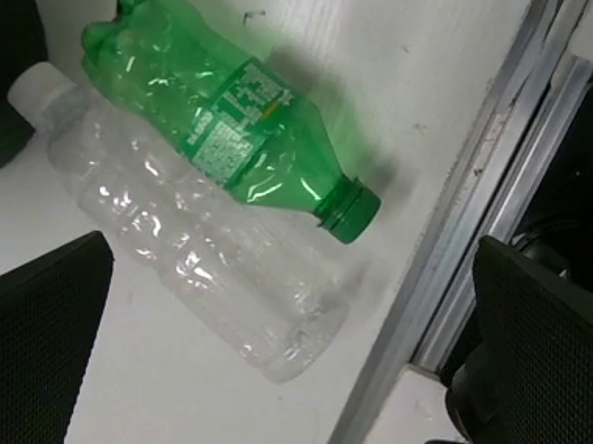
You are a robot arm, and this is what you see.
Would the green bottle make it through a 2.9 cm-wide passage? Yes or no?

No.

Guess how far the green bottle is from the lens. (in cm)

27.3 cm.

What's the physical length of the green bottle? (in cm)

15.5 cm.

